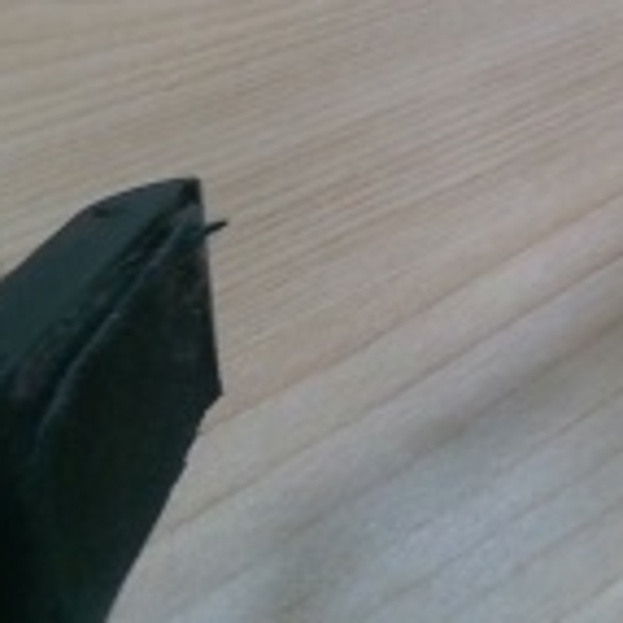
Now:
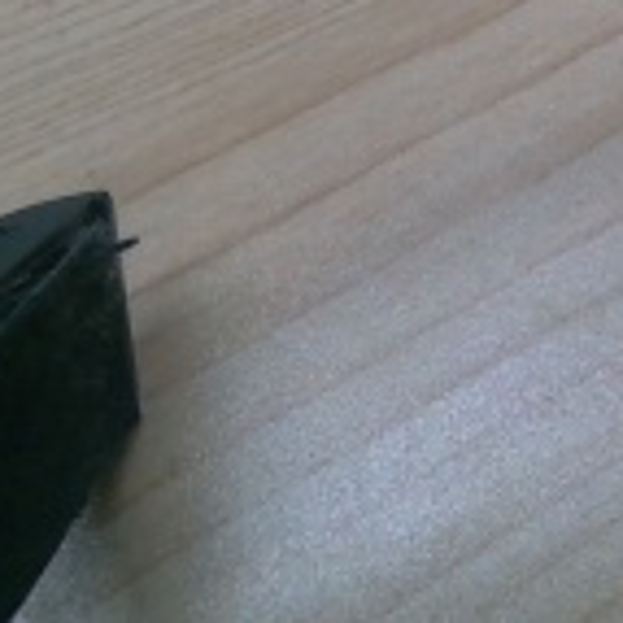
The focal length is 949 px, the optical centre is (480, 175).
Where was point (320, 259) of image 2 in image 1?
[226, 546]
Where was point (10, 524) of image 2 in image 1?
on the gripper
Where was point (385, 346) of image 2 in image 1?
[271, 616]
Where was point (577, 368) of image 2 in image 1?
out of view
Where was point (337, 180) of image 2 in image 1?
[241, 482]
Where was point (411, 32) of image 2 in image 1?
[301, 359]
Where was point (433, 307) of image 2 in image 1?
[308, 584]
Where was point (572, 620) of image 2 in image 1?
out of view
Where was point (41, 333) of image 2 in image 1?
on the gripper
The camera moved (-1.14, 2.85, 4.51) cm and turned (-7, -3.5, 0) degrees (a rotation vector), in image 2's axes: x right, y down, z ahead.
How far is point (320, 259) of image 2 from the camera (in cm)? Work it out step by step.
Match in image 1: (226, 546)
Lens distortion: small
Without the rotation = (226, 546) rotated by (7, 3.5, 0) degrees = (296, 414)
Shift in y = 414 − 259 = 155 px
Pixels from centre = 414 − 175 = 239 px
Depth = (focal length × move down − pixels from centre × move ahead) / shift = (949 × 2.85 − 239 × 4.51) / 155 = (2704.65 − 1077.89) / 155 = 1626.76 / 155 = 10.5 cm
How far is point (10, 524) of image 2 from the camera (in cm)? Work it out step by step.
Match in image 1: it moves with the camera, so can't triangulate
Estimated depth ≈ 6.7 cm
